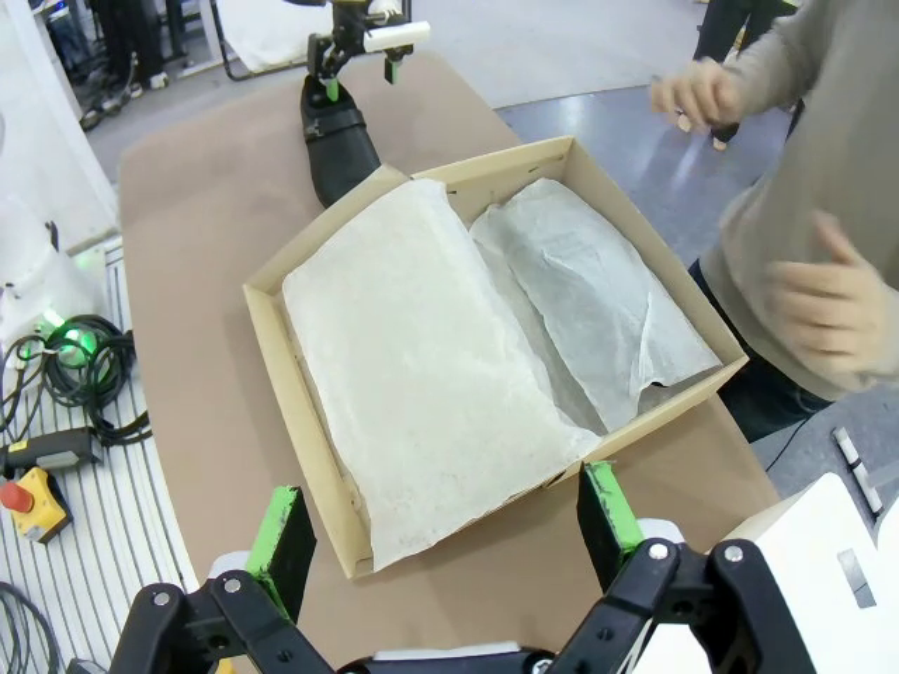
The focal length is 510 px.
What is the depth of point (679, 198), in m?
1.99
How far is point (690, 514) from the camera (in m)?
0.47
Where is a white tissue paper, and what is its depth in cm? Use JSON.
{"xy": [615, 326], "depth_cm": 47.0}
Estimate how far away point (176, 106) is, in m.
2.12
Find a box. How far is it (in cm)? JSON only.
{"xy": [482, 181], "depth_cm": 55.4}
